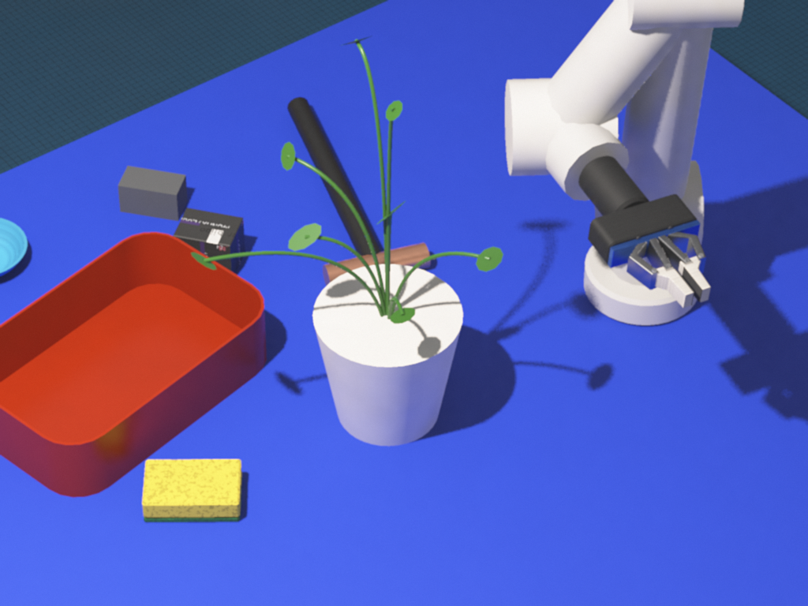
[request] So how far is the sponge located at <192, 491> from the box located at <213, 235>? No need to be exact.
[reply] I'd say 1 foot.
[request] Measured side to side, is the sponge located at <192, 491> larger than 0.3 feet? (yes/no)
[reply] No.
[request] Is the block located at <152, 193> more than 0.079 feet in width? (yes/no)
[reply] Yes.
